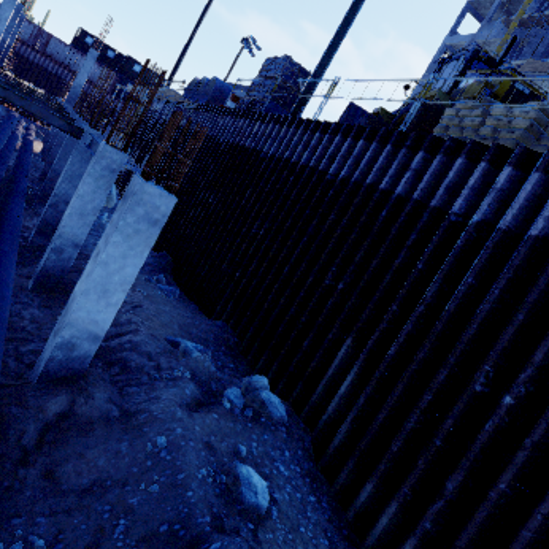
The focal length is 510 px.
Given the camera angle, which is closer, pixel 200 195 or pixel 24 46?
pixel 200 195

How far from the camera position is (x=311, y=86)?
16.3 metres

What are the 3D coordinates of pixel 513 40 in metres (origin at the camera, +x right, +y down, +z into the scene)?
(6.32, -6.27, 14.04)

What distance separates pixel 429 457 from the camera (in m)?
7.00

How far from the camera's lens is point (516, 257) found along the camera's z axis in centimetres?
719

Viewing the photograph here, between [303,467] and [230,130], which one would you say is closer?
[303,467]

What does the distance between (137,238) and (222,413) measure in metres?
3.07

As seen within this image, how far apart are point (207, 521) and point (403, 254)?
532 centimetres

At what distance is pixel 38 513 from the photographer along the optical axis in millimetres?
5900

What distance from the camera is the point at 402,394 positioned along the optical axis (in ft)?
25.6

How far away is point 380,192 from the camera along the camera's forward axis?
10088 mm

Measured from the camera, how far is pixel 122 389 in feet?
27.5

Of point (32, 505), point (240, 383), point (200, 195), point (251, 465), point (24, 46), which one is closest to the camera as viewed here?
point (32, 505)

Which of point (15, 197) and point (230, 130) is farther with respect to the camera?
point (230, 130)

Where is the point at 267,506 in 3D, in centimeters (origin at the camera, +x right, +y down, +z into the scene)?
(-12, 309, 677)

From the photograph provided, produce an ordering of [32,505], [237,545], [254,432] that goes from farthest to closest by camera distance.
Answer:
[254,432] > [32,505] > [237,545]

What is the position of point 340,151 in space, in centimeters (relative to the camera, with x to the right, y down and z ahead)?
(151, -291, 1210)

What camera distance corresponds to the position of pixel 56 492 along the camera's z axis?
6.15 m

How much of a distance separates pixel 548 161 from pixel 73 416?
25.1 feet

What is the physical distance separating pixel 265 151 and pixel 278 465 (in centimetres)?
993

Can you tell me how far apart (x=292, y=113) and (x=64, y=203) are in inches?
315

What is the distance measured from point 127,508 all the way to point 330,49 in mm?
14604

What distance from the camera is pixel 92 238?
1818cm
